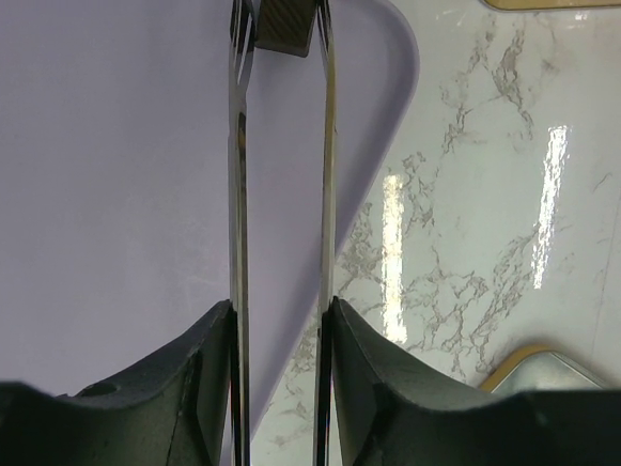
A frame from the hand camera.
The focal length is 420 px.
Estimate the distance from the camera to the dark chocolate. Roughly is fine. -> 0.19 m
